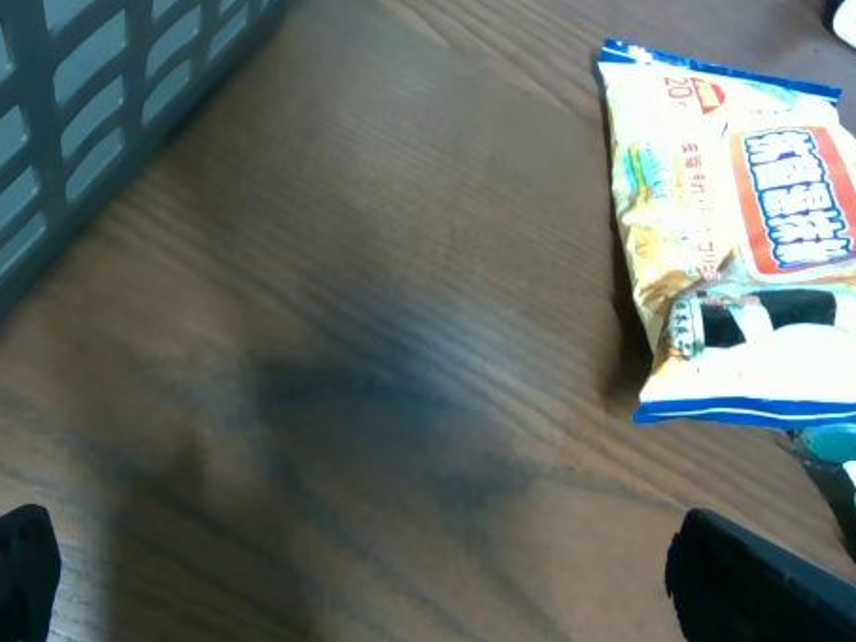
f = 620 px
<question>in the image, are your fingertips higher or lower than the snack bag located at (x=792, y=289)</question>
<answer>lower</answer>
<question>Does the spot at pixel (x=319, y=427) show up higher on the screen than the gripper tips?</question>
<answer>yes</answer>
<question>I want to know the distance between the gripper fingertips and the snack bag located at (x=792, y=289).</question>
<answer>204 mm</answer>
